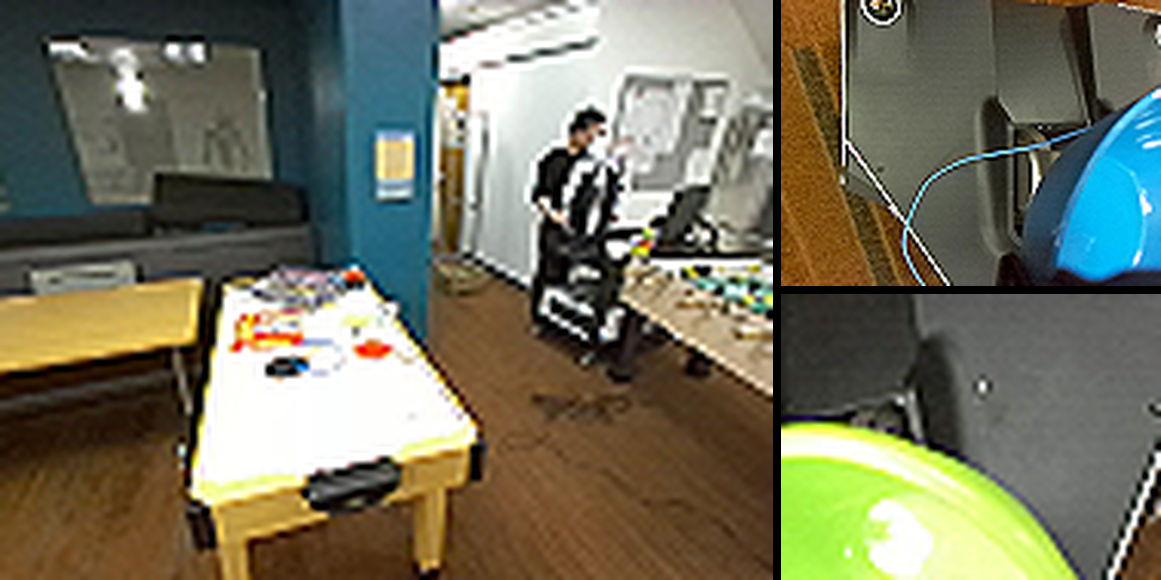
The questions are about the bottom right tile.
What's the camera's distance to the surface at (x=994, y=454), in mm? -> 429 mm
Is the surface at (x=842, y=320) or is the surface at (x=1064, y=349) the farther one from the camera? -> The surface at (x=842, y=320)
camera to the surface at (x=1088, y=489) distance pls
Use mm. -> 391 mm
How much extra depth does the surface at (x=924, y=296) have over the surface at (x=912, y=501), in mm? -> 327 mm
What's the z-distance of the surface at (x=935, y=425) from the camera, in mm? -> 462 mm
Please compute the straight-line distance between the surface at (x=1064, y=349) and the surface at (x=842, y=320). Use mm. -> 229 mm
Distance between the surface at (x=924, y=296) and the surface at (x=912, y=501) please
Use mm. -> 357 mm
